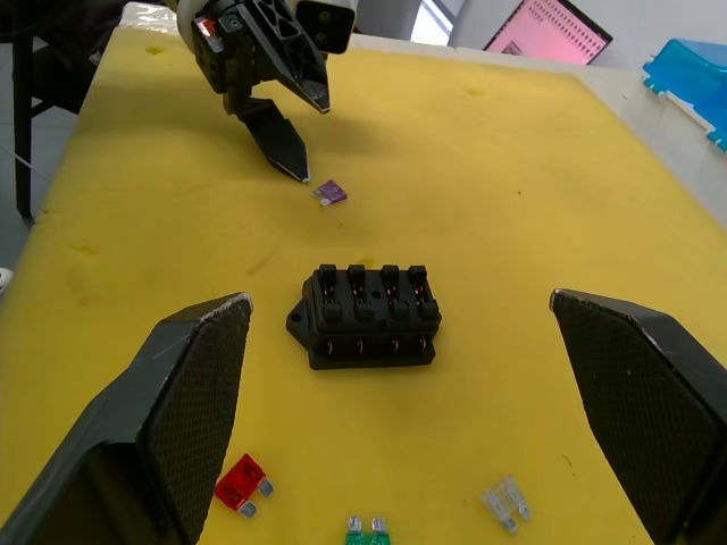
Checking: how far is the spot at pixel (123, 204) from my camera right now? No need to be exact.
Roughly 0.26 m.
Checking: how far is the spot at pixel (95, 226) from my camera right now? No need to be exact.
Roughly 0.25 m.
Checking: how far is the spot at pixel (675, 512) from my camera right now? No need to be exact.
Roughly 0.07 m.
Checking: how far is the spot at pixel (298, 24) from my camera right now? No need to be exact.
Roughly 0.27 m.
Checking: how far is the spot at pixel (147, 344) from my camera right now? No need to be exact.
Roughly 0.07 m.
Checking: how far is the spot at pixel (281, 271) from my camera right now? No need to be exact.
Roughly 0.25 m.
